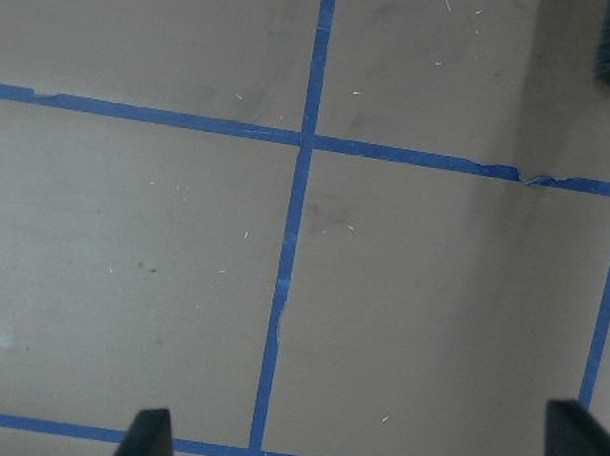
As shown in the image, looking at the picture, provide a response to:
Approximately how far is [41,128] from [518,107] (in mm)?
330

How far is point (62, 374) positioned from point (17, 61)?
0.22 meters

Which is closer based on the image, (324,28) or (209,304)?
(324,28)

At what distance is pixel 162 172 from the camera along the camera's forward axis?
0.43 m

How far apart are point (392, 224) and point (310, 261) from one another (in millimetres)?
64

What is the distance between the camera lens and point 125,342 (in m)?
0.45

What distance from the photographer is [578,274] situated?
0.45 m

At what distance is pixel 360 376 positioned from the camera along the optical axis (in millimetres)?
458

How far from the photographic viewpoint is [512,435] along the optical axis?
1.539 feet

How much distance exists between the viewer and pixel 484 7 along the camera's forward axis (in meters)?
0.41

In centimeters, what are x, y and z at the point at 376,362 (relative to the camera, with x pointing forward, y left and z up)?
(45.6, -5.2, -9.9)

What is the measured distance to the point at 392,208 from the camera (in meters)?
0.43

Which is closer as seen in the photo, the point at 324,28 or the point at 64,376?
the point at 324,28

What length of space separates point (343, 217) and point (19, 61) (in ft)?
0.81

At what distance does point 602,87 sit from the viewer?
0.42 metres

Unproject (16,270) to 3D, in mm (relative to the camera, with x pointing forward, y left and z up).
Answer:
(437, 204, -30)

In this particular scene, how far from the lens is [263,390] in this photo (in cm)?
45.8

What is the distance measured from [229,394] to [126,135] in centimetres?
20.2

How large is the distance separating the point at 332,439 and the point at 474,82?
0.28m

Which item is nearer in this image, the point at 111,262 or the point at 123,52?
the point at 123,52

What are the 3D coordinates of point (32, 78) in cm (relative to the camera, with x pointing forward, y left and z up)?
(41.3, 18.5, 10.2)
